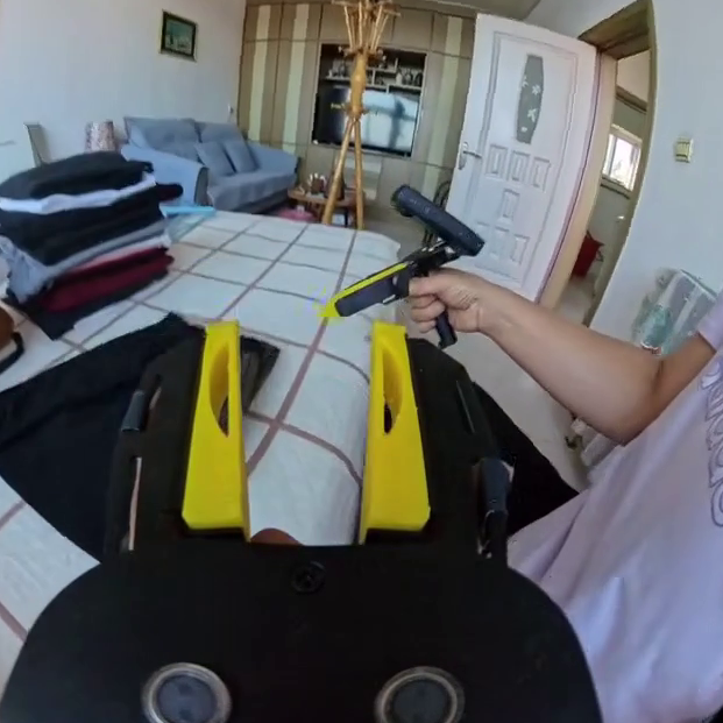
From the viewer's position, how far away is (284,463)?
469mm

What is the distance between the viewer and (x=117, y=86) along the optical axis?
179.6cm

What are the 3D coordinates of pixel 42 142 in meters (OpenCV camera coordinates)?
(-2.496, -1.752, 1.358)

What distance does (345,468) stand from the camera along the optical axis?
0.53m

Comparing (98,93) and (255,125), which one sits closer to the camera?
(98,93)

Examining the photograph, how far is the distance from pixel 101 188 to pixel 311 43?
5049mm

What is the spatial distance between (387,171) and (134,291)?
14.921 ft

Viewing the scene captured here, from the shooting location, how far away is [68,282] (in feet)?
1.71

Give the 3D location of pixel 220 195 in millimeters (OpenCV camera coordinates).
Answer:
(-1267, -1546, 2566)

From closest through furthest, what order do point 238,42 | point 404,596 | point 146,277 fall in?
point 404,596 → point 146,277 → point 238,42

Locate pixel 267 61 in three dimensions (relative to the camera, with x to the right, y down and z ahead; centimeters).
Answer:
(-120.4, -457.0, 347.5)

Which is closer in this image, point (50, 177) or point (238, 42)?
point (50, 177)

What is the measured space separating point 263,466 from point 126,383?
0.898 ft

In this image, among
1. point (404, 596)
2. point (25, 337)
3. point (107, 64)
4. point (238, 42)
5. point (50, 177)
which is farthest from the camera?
point (238, 42)

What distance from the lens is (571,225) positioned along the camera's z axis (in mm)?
2558

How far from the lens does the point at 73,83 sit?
1.35 m

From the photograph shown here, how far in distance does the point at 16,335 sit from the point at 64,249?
23.2cm

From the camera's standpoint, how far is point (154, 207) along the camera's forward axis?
2.124 feet

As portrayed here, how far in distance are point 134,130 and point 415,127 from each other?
371.5 centimetres

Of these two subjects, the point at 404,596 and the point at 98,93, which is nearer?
the point at 404,596

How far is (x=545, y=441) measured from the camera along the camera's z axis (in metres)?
1.61

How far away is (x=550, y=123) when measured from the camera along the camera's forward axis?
2.12m

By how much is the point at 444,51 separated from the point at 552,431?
4.83 meters
